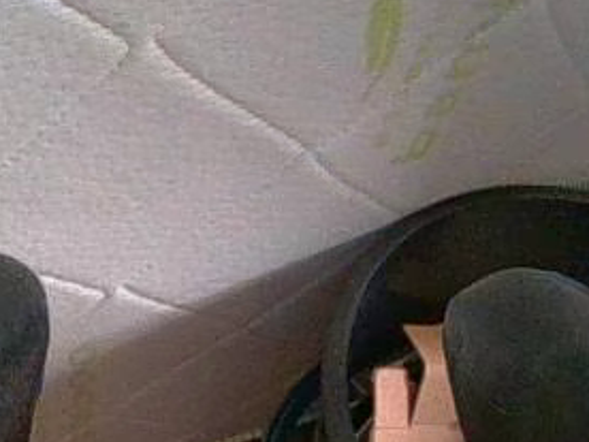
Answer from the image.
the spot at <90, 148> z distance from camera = 27.8 cm
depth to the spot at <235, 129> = 30.4 cm
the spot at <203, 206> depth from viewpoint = 34.1 cm
